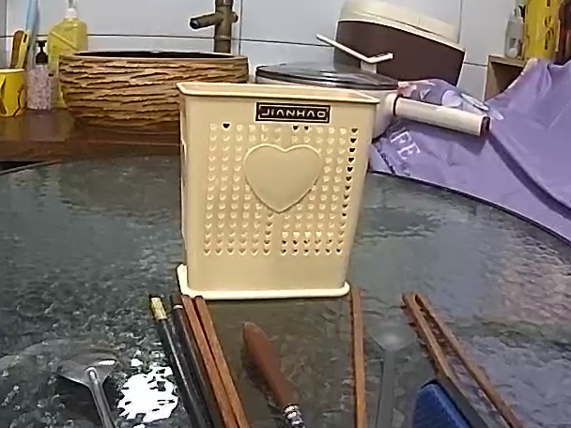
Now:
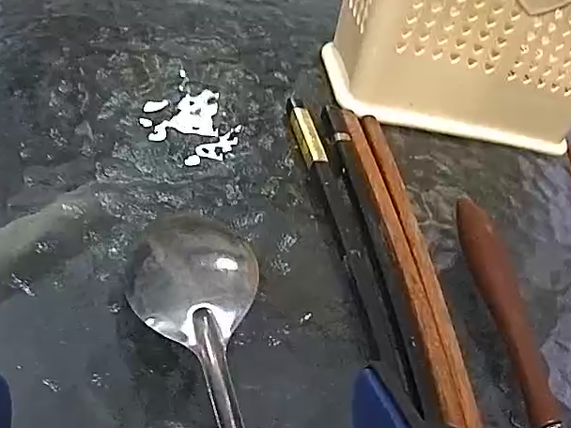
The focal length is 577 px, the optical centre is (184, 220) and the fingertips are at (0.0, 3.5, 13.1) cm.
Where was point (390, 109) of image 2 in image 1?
[213, 291]
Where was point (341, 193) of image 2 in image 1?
[173, 331]
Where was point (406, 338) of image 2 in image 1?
[201, 381]
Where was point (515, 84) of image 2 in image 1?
[288, 257]
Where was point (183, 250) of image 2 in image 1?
[84, 359]
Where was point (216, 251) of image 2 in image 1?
[103, 358]
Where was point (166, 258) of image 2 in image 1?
[74, 363]
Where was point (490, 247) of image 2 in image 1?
[259, 340]
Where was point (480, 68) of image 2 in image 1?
[260, 253]
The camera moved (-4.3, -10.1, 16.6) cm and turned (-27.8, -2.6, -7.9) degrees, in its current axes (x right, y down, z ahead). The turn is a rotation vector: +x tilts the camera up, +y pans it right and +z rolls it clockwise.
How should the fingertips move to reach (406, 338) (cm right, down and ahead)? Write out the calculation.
Match in image 1: (201, 381)
Lens distortion: large, but it mostly cancels out here
Corrected for the turn = (201, 381) rotated by (27.8, 2.6, 7.9) degrees = (225, 99)
Parallax in y = 99 - 338 = -239 px
Pixels from centre = 99 - 220 = -121 px
Depth = (focal length * move down - pixels from centre * move ahead) / parallax = (577 * (-10.1) - (-121) * 16.6) / (-239) = (-5827.7 - (-2008.6)) / (-239) = -3819.1 / (-239) = 16.0 cm
Right of the camera: about 6.6 cm
Down from the camera: about 3.5 cm
From the fingertips = (right, down, depth) - fingertips = (6.6, 3.5, 16.0) - (0.0, 3.5, 13.1) = (6.6, 0.0, 2.9) cm
Would closing now pinch that exact spot? no
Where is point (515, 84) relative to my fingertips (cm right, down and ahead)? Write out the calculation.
Match in image 1: (288, 257)
Lens distortion: too large to triangulate
Estimated depth: about 22.5 cm
Right of the camera: about 15.0 cm
Down from the camera: about -6.2 cm
From the fingertips = (right, down, depth) - fingertips = (15.0, -6.2, 22.5) - (0.0, 3.5, 13.1) = (15.0, -9.7, 9.4) cm
Would closing now pinch that exact spot? no
